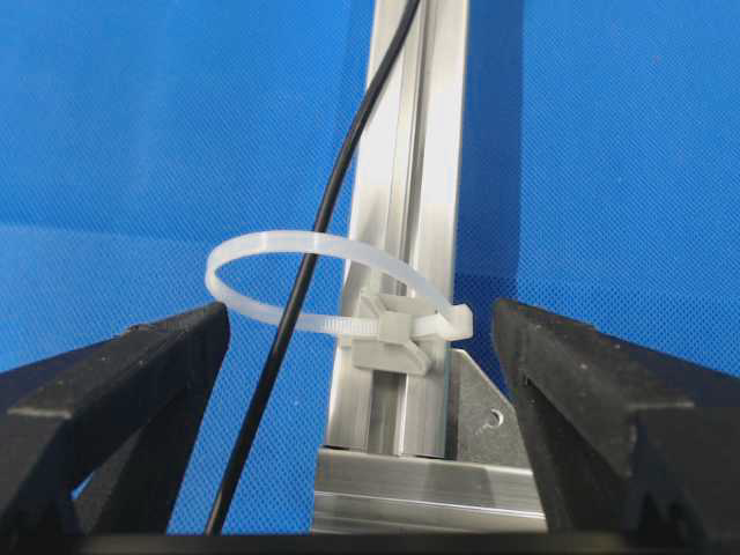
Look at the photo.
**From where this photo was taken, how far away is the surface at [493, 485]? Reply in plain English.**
The range from the camera to the surface at [493, 485] is 179 mm.

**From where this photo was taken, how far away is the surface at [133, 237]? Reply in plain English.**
The range from the camera to the surface at [133, 237] is 237 mm.

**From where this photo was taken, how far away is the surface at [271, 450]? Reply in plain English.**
The range from the camera to the surface at [271, 450] is 211 mm.

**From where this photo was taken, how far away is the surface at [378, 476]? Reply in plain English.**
The range from the camera to the surface at [378, 476] is 180 mm.

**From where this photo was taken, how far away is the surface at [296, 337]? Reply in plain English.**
The range from the camera to the surface at [296, 337] is 224 mm.

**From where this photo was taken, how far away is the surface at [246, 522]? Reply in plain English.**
The range from the camera to the surface at [246, 522] is 204 mm.

